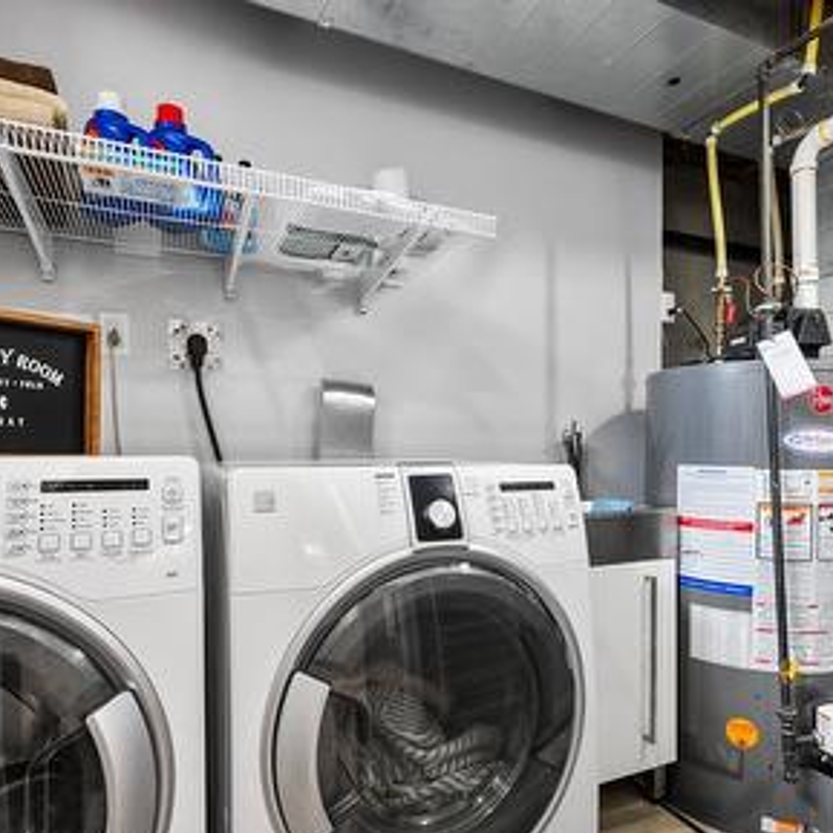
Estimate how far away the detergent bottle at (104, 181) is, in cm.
116.1
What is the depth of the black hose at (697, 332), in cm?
232.4
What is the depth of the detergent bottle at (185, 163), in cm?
122.3
